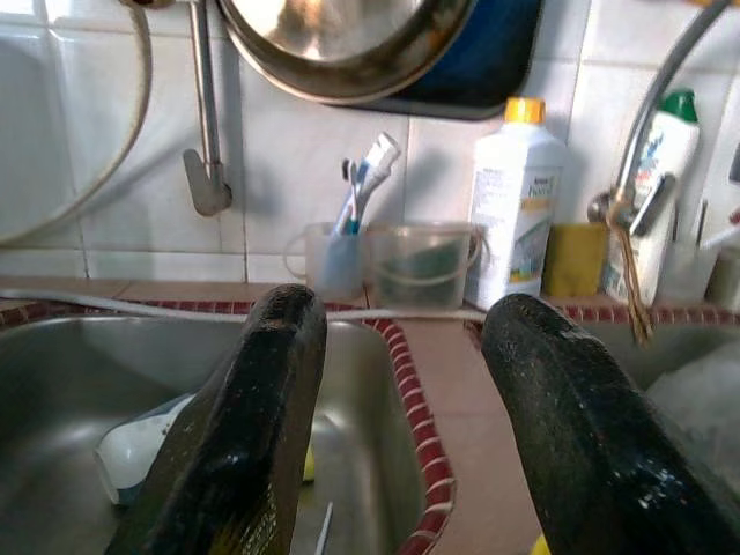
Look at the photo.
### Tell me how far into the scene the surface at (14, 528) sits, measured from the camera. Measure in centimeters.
About 41.2 cm.

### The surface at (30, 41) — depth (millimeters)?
About 471 mm.

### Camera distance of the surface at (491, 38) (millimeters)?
About 459 mm.

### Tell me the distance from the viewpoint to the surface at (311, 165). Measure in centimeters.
About 53.3 cm.

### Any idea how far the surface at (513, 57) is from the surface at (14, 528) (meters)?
About 0.643 m.

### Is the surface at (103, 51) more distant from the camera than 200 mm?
Yes.

